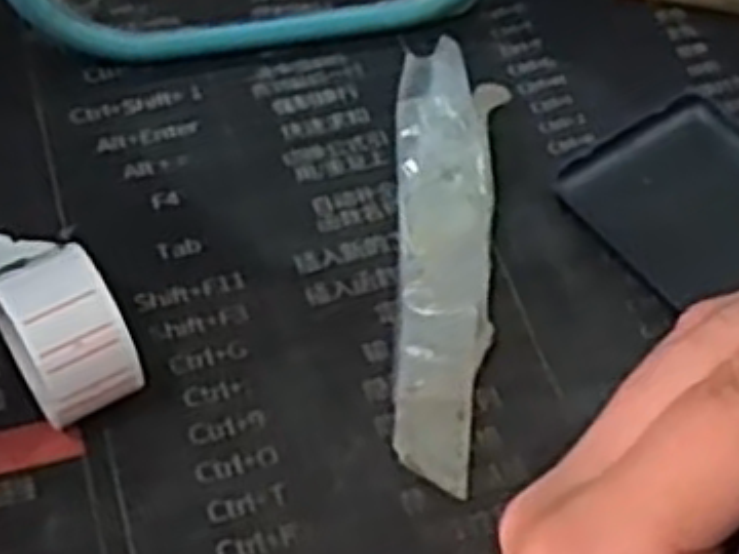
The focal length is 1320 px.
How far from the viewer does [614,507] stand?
0.21 meters

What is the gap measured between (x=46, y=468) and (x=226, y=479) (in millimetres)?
42

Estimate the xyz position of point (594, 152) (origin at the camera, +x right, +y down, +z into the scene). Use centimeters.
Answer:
(6.1, -3.4, 35.6)

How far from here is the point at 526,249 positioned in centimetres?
34.3

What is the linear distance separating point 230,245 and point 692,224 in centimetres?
12.1

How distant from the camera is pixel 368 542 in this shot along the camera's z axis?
0.30 meters

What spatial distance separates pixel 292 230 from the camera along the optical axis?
0.35m

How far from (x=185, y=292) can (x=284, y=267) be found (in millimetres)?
26

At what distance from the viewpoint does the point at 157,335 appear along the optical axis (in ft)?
1.08

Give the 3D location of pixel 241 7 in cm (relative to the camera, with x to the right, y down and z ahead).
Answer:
(-3.9, -8.3, 40.8)

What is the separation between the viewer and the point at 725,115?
366 mm

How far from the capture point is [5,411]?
0.32 meters

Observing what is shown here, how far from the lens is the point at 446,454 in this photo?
12.17 inches

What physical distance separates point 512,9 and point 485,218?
86 millimetres

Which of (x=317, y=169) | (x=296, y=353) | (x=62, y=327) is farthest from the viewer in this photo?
(x=317, y=169)

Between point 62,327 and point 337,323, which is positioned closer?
point 62,327

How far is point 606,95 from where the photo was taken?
14.84 inches

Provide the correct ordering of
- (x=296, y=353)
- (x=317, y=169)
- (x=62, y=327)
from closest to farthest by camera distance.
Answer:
(x=62, y=327), (x=296, y=353), (x=317, y=169)

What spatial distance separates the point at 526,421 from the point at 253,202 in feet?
0.31

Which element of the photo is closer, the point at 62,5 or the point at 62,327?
the point at 62,327

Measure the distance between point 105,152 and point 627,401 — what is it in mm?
185

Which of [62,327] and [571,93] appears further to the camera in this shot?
[571,93]

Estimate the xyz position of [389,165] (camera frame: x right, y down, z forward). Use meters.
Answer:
(0.005, -0.031, 0.360)
